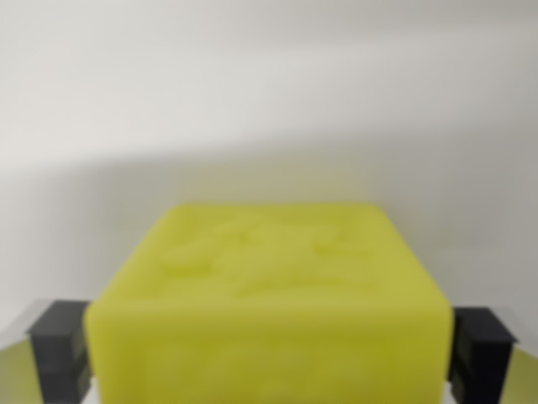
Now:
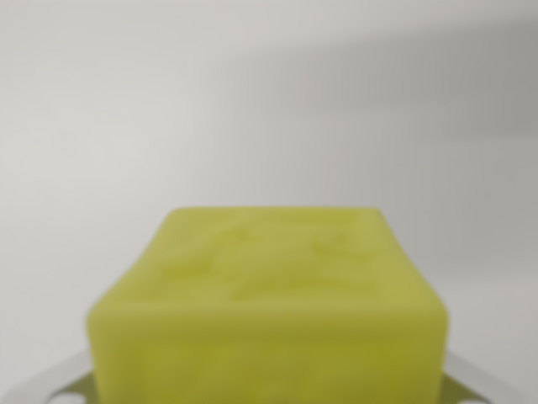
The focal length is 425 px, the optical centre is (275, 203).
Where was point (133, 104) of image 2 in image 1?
out of view
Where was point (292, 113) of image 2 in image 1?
[319, 175]
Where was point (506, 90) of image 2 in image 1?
out of view
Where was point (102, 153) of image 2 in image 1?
out of view
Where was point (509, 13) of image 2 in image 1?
out of view
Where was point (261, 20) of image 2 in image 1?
out of view
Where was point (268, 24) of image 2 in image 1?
out of view
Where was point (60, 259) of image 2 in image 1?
out of view
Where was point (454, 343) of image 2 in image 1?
out of view
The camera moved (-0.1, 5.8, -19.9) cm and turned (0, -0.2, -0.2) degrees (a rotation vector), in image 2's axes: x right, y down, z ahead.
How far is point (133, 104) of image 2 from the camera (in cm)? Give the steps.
Match in image 1: out of view, so can't triangulate
Depth by eye ≈ 30.6 cm
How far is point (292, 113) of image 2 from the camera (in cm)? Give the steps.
Match in image 1: (319, 175)
Lens distortion: small
With the camera's turn undone = (319, 175) rotated by (0, 0.2, 0.2) degrees = (321, 175)
Disparity in y = 175 − 113 = 62 px
Pixels from centre = 175 − 203 = -28 px
Depth = (focal length × move down − pixels from centre × move ahead) ÷ disparity = (425 × 5.8 − (-28) × (-19.9)) ÷ 62 = (2465 − 557.2) ÷ 62 = 1907.8 ÷ 62 = 30.8 cm
